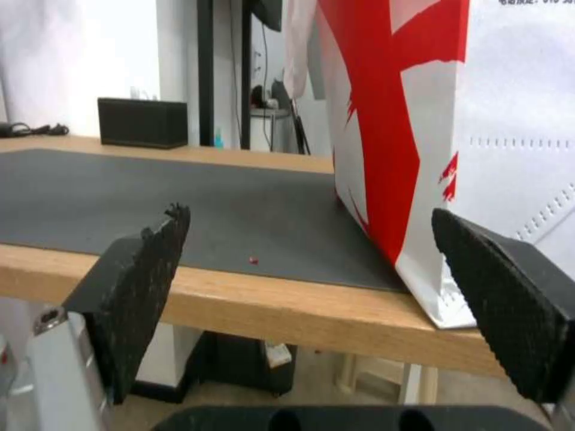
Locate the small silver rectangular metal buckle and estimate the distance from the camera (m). no small silver rectangular metal buckle in view
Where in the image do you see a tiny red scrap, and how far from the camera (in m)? (253, 261), 0.290 meters
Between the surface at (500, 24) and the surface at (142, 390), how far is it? 1.342 meters
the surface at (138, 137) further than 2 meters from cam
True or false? false
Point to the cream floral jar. no cream floral jar in view
